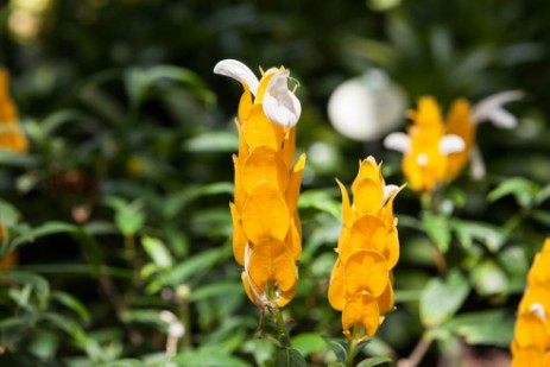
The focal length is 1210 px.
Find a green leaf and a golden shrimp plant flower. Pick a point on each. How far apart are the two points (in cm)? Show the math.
Green leaf: at (158, 73), depth ≈ 82.6 cm
Golden shrimp plant flower: at (266, 185), depth ≈ 48.2 cm
Gap across the image ≈ 10.8 cm
Depth gap = 82.6 - 48.2 = 34.4 cm
Distance = √(gap across the image² + depth gap²) = √(10.8² + 34.4²) = 36.1 cm
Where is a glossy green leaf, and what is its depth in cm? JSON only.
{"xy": [484, 327], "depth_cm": 68.8}
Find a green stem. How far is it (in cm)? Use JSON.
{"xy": [280, 328], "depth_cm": 50.2}
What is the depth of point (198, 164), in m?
1.124
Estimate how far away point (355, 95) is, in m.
1.069
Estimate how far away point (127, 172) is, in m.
1.005
